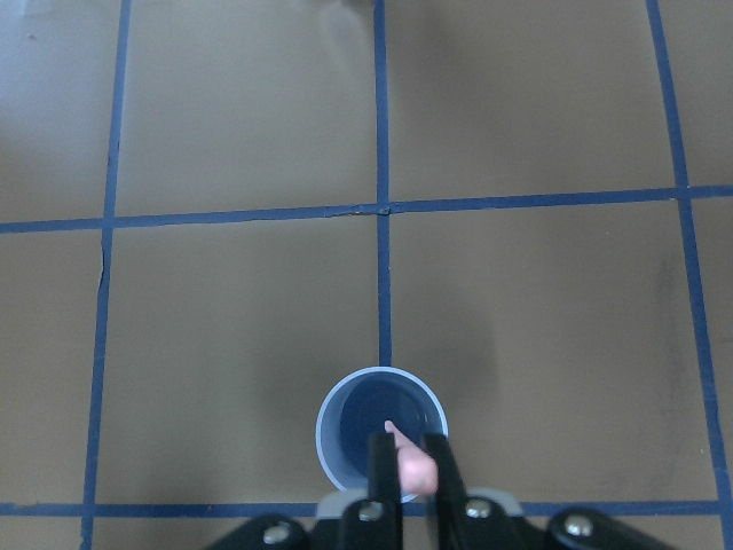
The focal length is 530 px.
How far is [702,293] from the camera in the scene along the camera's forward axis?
1.356 ft

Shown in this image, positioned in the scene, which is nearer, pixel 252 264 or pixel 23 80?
pixel 252 264

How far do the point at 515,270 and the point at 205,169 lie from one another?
28.2 centimetres

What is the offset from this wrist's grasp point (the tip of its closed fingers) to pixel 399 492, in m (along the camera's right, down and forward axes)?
(-0.005, -0.007, -0.036)

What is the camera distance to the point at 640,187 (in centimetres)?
43.4

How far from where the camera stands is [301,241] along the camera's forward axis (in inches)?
17.77

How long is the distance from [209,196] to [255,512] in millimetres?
264

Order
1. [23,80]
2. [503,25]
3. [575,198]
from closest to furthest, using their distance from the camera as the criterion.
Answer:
[575,198] < [503,25] < [23,80]

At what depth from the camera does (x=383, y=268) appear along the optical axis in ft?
1.45

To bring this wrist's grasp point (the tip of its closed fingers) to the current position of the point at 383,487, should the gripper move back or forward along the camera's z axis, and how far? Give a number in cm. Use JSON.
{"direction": "back", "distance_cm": 3.4}

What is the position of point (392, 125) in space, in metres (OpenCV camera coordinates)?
(0.020, -0.130, 0.464)

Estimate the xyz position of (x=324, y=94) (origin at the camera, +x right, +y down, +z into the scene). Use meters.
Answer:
(-0.039, -0.161, 0.475)

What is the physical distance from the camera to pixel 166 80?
49.3 centimetres

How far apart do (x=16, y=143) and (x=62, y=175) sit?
60mm

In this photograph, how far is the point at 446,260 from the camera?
1.433 feet

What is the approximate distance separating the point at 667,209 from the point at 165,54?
463 mm

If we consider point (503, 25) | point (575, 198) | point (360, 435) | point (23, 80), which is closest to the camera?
point (360, 435)

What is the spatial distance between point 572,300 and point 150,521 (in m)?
0.38

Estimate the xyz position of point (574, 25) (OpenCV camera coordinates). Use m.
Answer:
(0.180, -0.218, 0.465)

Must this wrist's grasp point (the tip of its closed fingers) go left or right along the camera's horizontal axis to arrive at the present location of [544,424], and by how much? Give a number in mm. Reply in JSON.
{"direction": "right", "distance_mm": 122}

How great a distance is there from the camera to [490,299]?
42.7cm

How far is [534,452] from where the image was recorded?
40.3 centimetres

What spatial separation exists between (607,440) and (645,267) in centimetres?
13.8

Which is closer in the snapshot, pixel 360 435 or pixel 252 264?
pixel 360 435

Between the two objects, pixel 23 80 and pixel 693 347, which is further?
pixel 23 80

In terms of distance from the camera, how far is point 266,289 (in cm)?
44.6

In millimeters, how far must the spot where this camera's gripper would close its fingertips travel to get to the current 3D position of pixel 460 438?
265
